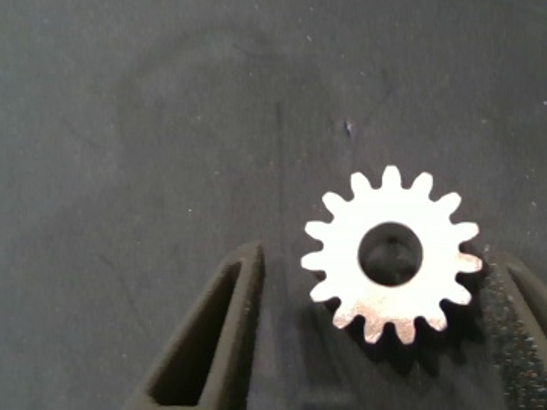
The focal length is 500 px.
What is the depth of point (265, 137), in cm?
14.6
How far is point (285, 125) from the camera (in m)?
0.146
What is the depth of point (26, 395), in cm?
14.7
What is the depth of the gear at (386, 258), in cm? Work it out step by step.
Physical size ≈ 3.8 cm
Opposite edges: (336, 310), (452, 193)
Size in the image = √((452 - 336)² + (310 - 193)²) = 165 px
Depth = focal length × physical size / size in the image = 500 × 3.8 / 165 = 11.5 cm
